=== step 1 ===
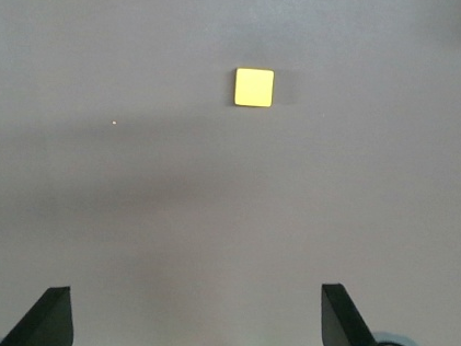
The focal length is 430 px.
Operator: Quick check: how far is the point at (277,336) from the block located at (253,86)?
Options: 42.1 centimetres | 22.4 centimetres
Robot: 42.1 centimetres
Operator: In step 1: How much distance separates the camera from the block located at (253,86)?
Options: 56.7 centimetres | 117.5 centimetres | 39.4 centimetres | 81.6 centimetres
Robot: 56.7 centimetres
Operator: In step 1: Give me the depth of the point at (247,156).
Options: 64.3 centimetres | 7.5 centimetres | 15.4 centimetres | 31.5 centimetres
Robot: 64.3 centimetres
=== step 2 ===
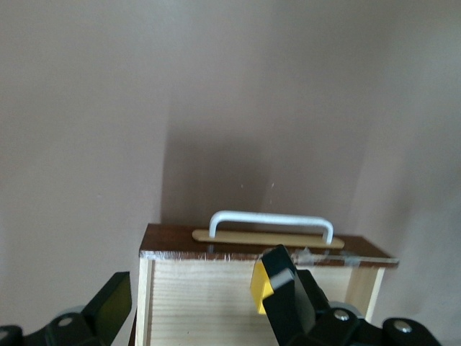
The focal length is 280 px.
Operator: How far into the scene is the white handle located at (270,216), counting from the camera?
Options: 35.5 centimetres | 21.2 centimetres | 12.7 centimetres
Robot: 35.5 centimetres
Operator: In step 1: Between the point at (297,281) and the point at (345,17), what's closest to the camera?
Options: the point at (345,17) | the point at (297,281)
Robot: the point at (345,17)
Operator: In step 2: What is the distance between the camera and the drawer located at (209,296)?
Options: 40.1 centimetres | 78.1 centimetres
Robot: 40.1 centimetres
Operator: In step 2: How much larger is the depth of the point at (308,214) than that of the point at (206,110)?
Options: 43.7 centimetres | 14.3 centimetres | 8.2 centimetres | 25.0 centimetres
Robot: 8.2 centimetres
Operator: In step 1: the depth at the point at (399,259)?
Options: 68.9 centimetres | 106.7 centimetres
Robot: 68.9 centimetres
